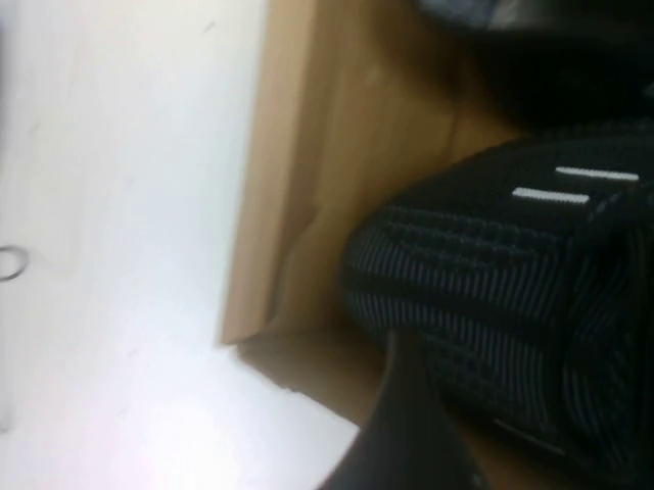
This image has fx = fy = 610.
Of the spot at pixel column 187, row 129 and the spot at pixel column 354, row 219, which sits deeper in the scene? Answer: the spot at pixel column 187, row 129
Determine whether the spot at pixel column 264, row 459 is positioned at a distance of less than 80 centimetres from the camera. Yes or no? Answer: yes
How far is the spot at pixel column 264, row 459 from the spot at pixel column 291, row 231? Answer: 23 centimetres
How far into the scene is the spot at pixel column 291, row 231, counting from the camera? Answer: 25 centimetres
Camera-to-spot at pixel column 85, row 47 range? Answer: 61 centimetres
How far back from the lens is the spot at pixel column 162, row 113? Answer: 51 centimetres
what depth is the spot at pixel column 549, row 61 at Answer: 22 centimetres
How far from the spot at pixel column 187, row 129 is the spot at pixel column 549, row 61? Answer: 33 centimetres
